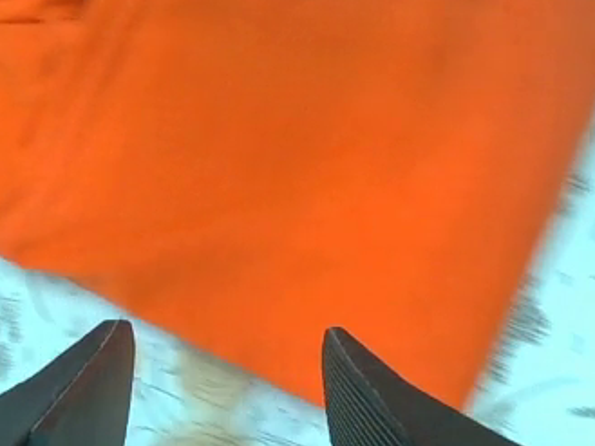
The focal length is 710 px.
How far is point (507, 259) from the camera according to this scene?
240mm

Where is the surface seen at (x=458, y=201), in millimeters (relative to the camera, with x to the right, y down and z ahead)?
(53, -7, 244)

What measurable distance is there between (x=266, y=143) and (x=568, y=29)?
0.358 feet

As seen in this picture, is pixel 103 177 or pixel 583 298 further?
pixel 103 177

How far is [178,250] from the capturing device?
0.254m

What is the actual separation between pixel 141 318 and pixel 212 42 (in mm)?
106

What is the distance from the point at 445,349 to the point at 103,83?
157mm

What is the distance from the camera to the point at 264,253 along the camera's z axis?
0.249m

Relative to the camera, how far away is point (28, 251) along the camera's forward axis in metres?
0.253

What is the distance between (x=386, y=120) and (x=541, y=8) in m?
0.065

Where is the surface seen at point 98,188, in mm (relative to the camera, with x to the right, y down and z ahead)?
(-75, -13, 262)

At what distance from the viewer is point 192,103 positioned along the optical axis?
26.1cm

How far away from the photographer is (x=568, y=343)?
0.780 ft

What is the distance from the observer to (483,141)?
24.7 cm

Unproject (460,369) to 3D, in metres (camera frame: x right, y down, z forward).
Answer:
(0.053, 0.048, 0.236)

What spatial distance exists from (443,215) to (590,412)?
0.078m

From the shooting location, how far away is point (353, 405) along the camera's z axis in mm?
108

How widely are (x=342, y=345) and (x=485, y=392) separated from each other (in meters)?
0.126

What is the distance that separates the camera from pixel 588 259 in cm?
24.2

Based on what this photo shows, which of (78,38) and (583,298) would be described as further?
(78,38)
